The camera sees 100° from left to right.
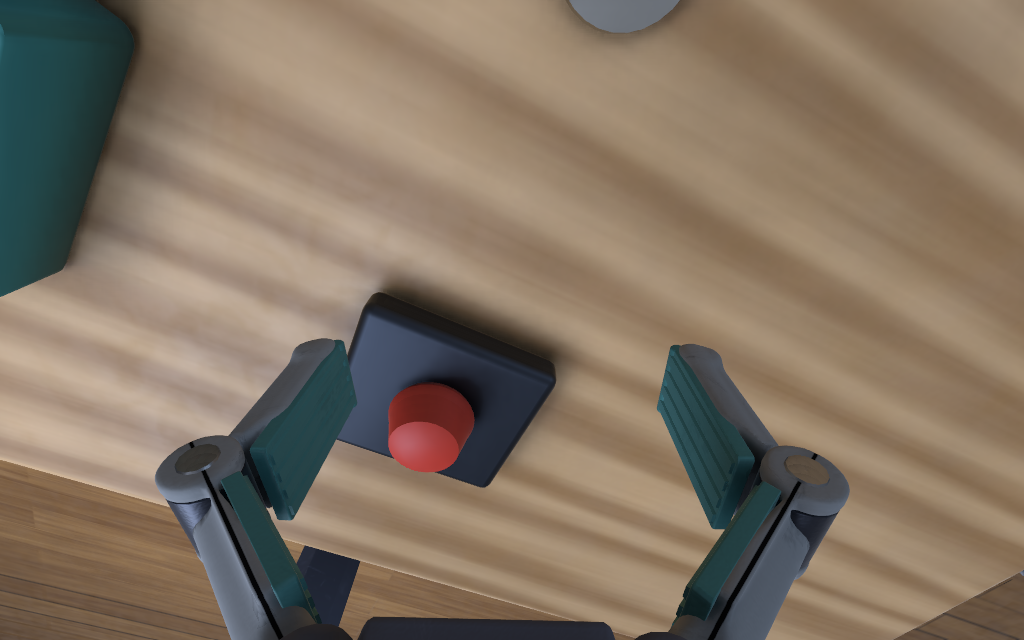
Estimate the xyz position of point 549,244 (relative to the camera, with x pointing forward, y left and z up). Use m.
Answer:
(0.217, -0.019, 0.038)

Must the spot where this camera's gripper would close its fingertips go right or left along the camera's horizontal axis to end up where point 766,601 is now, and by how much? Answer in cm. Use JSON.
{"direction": "right", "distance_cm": 4.4}

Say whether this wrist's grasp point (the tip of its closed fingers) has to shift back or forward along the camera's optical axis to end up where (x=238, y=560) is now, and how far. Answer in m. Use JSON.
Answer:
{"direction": "back", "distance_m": 0.064}

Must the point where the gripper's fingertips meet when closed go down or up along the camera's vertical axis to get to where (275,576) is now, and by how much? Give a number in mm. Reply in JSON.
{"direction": "down", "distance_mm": 24}

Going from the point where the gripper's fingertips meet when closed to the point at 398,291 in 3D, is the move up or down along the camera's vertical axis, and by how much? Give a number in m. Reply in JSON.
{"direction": "up", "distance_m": 0.032}

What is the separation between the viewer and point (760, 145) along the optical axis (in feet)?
0.630

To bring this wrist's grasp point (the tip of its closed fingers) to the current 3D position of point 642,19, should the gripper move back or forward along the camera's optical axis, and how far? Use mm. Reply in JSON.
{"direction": "forward", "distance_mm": 28}

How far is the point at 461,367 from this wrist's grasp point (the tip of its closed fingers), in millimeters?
98

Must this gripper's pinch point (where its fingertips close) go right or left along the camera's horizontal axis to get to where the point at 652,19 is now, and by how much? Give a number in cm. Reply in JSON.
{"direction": "right", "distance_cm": 5.5}

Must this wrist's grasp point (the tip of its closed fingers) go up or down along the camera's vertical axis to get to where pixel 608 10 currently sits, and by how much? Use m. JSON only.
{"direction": "up", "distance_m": 0.132}

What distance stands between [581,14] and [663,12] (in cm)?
3.1

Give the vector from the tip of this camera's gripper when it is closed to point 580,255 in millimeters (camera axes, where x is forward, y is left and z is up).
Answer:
(84, -36, 49)

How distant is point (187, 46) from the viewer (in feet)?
0.586

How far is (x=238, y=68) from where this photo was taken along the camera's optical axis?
18.2 centimetres

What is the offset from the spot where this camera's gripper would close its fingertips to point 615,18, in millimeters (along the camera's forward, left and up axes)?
(28, -41, 130)

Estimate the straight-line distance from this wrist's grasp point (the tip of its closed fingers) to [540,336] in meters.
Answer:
0.111

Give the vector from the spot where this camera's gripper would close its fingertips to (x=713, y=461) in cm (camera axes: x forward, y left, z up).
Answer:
(-3.5, -4.8, -1.6)

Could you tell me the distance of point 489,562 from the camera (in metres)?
0.353
